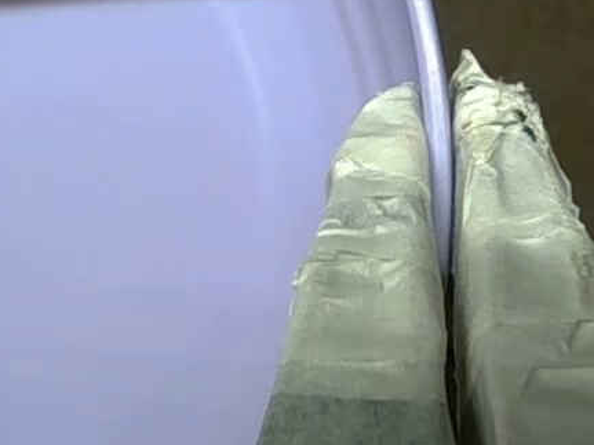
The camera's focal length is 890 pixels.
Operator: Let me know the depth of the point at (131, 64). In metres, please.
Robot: 0.173
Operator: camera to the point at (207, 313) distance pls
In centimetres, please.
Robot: 16.7
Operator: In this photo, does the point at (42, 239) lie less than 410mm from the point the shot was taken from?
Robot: Yes.
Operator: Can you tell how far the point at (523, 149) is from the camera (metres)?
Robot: 0.111
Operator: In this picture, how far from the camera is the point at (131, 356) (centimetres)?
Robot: 17.5
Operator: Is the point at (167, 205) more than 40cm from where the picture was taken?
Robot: No.
